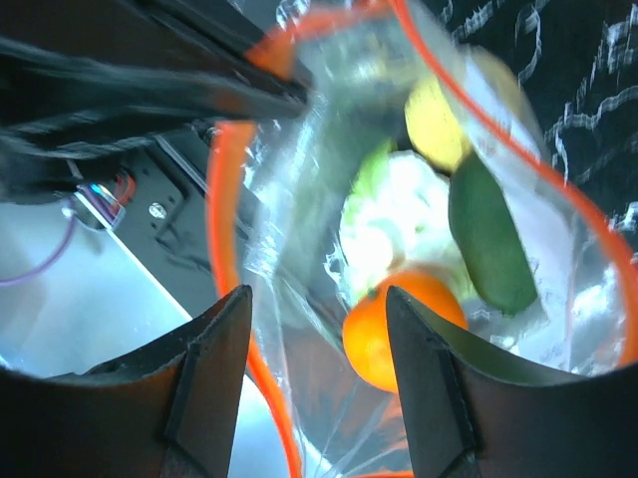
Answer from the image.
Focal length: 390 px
Relative to the spot at (x=477, y=368), the spot at (x=21, y=143) is further back by 3.2 cm.
The photo places the spot at (x=97, y=31) at a depth of 7.1 cm.
The nearer to the camera, of the spot at (x=208, y=338) and the spot at (x=171, y=296), is the spot at (x=208, y=338).
